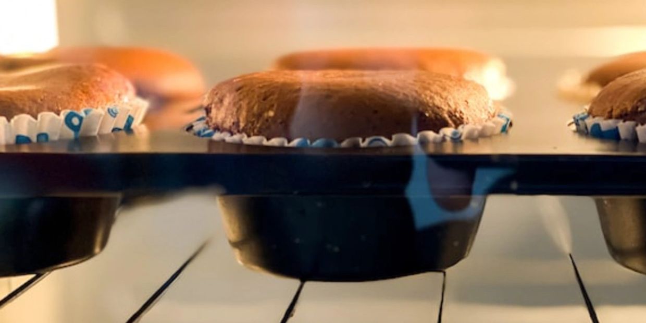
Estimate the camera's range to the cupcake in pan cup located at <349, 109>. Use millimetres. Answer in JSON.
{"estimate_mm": 265}

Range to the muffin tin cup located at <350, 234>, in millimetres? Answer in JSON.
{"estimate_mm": 287}

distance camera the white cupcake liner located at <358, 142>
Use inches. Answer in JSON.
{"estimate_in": 10.2}

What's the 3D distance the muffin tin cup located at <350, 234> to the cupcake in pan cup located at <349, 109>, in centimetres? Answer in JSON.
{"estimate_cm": 3.8}

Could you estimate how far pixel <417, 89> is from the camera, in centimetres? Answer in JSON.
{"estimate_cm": 27.4}

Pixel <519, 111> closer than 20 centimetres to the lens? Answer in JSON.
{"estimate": false}

